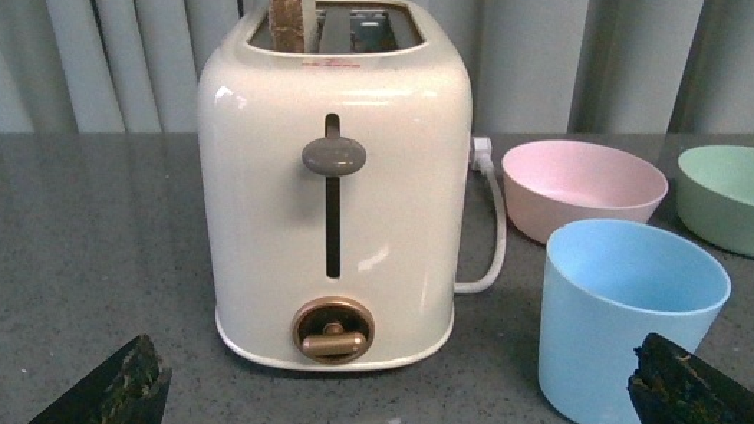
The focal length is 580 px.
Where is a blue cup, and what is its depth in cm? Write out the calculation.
Pixel: (622, 279)
Edges: (553, 405), (662, 231)
Size in pixels = sqrt((662 - 553)^2 + (405 - 231)^2) = 205 px
Physical size ≈ 10.2 cm
Distance = focal length * physical size / size in pixels = 580 * 10.2 / 205 = 28.9 cm
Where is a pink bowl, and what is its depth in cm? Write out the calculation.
Pixel: (559, 181)
Edges: (506, 198), (656, 168)
Size in pixels = sqrt((656 - 506)^2 + (198 - 168)^2) = 153 px
Physical size ≈ 11.7 cm
Distance = focal length * physical size / size in pixels = 580 * 11.7 / 153 = 44.4 cm
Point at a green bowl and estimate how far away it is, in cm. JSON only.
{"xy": [734, 174], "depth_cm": 47.8}
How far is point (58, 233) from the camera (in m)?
0.44
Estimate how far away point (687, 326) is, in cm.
22.6
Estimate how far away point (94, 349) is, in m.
0.33
